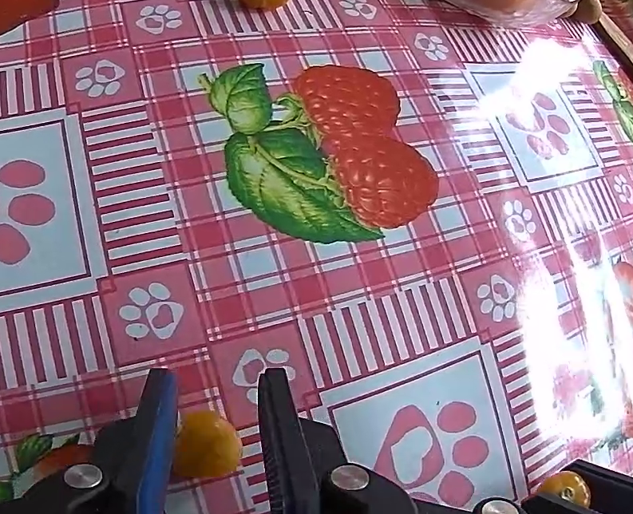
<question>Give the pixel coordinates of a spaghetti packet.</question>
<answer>I don't see any spaghetti packet in this image.</answer>
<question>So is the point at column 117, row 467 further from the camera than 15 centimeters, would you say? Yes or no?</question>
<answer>No</answer>
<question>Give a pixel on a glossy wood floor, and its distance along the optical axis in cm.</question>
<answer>There isn't a glossy wood floor in this view.</answer>
